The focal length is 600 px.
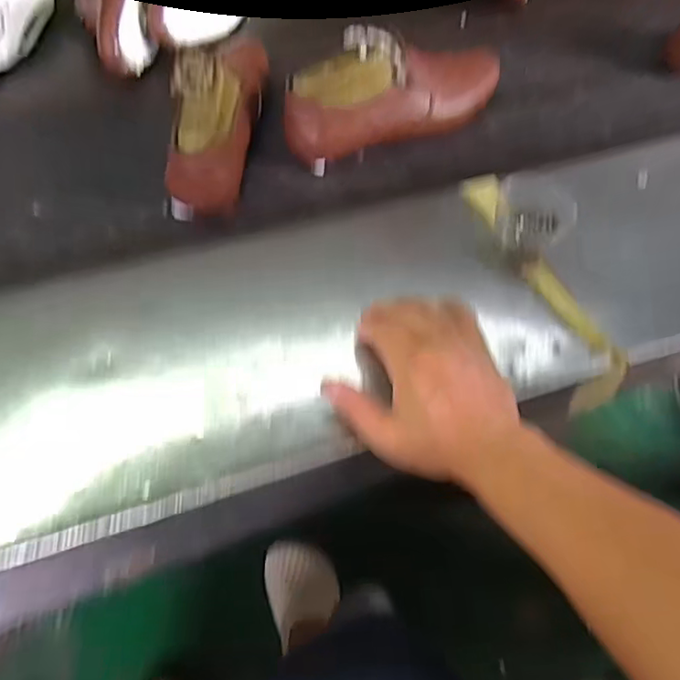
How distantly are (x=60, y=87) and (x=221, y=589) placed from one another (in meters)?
0.79

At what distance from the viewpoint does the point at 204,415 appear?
1.383 ft

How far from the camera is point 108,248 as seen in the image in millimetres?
577

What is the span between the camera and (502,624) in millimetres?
957

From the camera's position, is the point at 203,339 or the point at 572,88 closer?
the point at 203,339

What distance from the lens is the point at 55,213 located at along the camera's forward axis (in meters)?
0.60

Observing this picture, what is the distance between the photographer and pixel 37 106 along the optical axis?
757 mm

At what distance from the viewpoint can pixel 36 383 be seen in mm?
429

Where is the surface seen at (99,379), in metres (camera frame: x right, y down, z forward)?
(-0.176, 0.029, 0.437)

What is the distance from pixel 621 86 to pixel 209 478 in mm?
704

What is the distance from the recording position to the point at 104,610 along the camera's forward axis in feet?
3.04

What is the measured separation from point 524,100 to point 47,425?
0.63 metres

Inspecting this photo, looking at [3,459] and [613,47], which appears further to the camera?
[613,47]

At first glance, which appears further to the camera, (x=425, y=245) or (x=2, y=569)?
(x=425, y=245)

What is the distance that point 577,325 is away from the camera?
466 millimetres

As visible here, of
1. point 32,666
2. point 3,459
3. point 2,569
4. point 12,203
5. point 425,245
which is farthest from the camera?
point 32,666

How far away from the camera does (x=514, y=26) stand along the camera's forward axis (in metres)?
0.83

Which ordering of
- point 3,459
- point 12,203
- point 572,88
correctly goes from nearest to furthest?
point 3,459, point 12,203, point 572,88

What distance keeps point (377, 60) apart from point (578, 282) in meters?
0.31

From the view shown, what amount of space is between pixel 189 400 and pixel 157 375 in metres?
0.04

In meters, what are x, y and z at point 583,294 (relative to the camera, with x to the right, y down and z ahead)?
(0.259, -0.048, 0.635)

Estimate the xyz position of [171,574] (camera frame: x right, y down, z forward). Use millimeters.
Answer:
(-273, 379, 965)

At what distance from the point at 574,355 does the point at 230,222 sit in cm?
34.8
